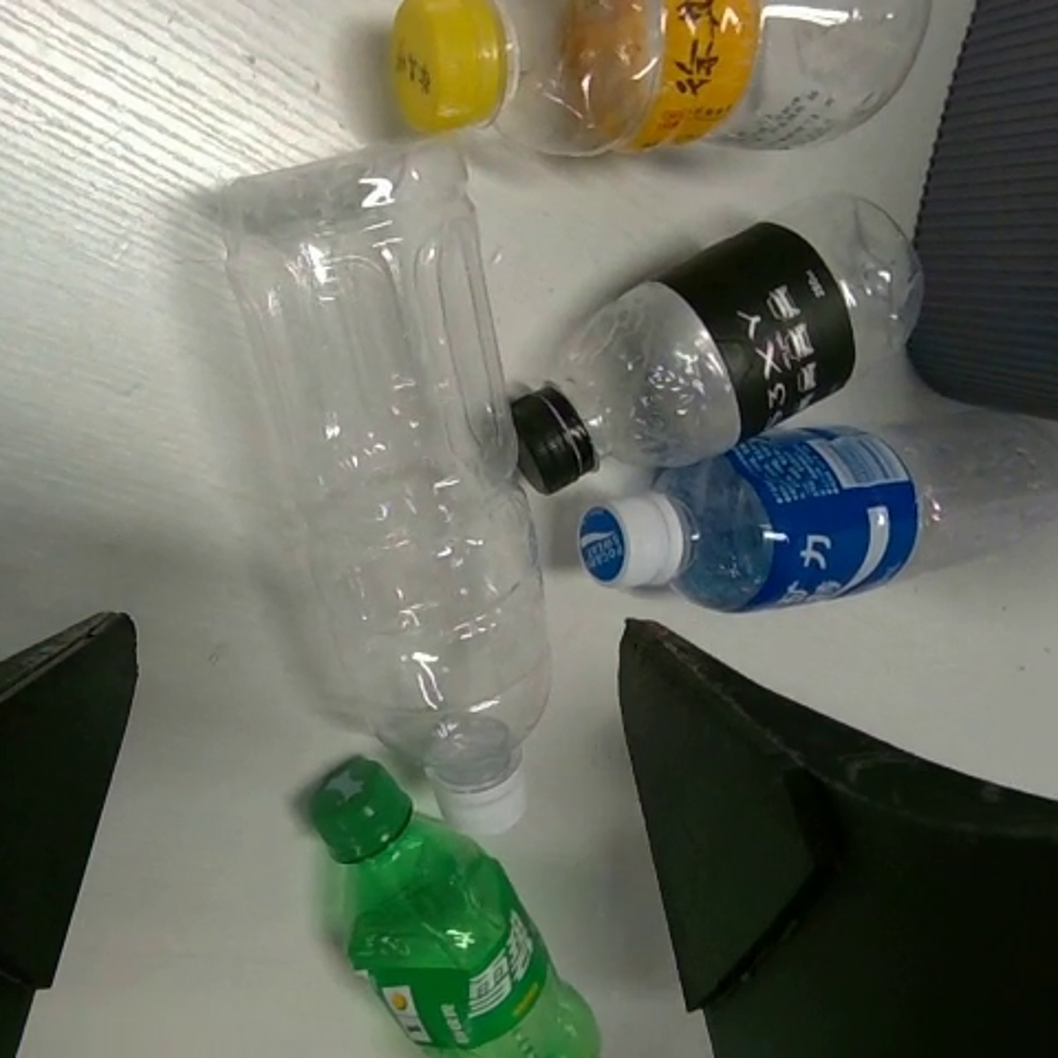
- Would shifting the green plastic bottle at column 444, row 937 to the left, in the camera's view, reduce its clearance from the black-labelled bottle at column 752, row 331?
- No
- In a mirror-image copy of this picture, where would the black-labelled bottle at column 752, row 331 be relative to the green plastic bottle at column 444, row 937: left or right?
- Left
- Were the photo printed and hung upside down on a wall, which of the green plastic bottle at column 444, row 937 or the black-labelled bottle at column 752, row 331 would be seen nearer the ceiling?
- The green plastic bottle
